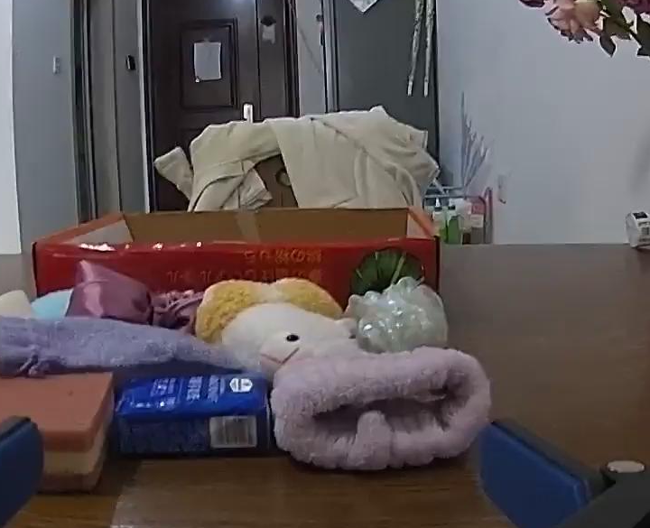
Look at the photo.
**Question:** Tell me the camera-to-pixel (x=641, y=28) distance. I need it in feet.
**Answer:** 2.5 ft

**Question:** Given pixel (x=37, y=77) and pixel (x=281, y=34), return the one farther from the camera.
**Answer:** pixel (x=281, y=34)

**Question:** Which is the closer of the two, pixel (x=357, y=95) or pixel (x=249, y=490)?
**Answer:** pixel (x=249, y=490)

